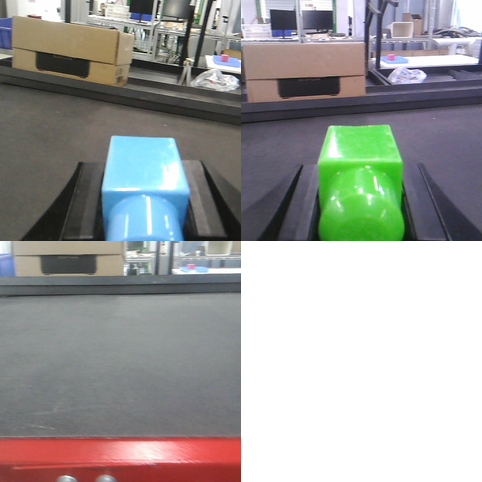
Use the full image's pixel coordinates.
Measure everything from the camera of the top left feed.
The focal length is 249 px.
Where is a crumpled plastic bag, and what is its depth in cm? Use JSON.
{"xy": [213, 81], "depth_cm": 160.5}
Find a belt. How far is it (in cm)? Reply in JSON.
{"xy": [40, 126], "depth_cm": 80.1}
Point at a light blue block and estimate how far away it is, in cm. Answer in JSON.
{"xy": [143, 155], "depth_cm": 10.0}
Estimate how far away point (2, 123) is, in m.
0.793
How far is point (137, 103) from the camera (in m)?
1.005
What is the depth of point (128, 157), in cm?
9.9
